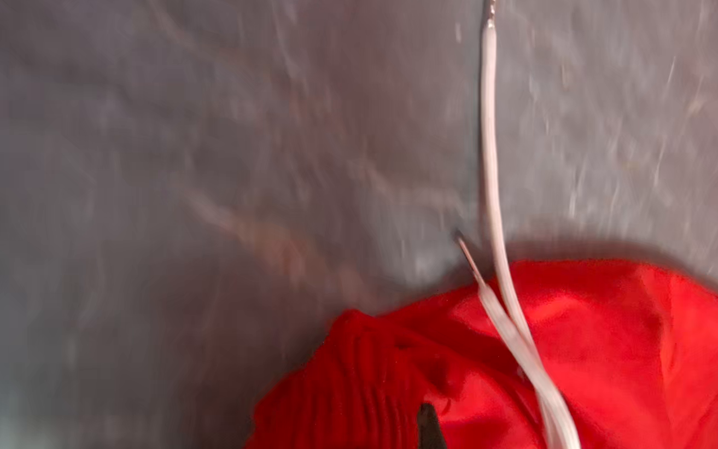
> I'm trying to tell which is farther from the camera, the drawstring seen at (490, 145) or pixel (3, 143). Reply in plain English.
I'd go with the drawstring seen at (490, 145).
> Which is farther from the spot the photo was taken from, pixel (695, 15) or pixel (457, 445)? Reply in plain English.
Farther: pixel (695, 15)
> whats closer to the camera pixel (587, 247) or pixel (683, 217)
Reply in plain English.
Pixel (587, 247) is in front.
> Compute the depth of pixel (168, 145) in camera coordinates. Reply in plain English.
I'd say 3.5 inches.
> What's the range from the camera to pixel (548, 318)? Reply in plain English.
Its depth is about 5.9 inches.
